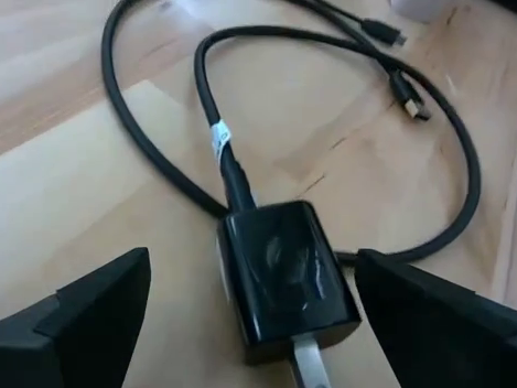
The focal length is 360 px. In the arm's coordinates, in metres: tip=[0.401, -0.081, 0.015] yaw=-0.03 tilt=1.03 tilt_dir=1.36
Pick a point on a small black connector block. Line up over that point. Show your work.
Small black connector block: pixel (292, 302)
Where the gripper would land: (254, 264)
Error right in the picture ≈ 0.006 m
Error up in the picture ≈ -0.015 m
Picture right, in the arm's axes = (cos(yaw), sin(yaw)) = (cos(-0.03), sin(-0.03)) = (1.000, -0.030)
Picture up, in the arm's axes = (-sin(yaw), cos(yaw)) = (0.030, 1.000)
Move = error right · picture right + error up · picture up = 0.006 · (1.000, -0.030) + (-0.015) · (0.030, 1.000) = (0.006, -0.015) m
Target = tip + move = (0.401, -0.081) + (0.006, -0.015) = (0.407, -0.096) m
Length of the move = √(0.006² + (-0.015)²) = 0.016 m
Already lined up (within 0.02 m)? 0.016 < 0.02, so yes
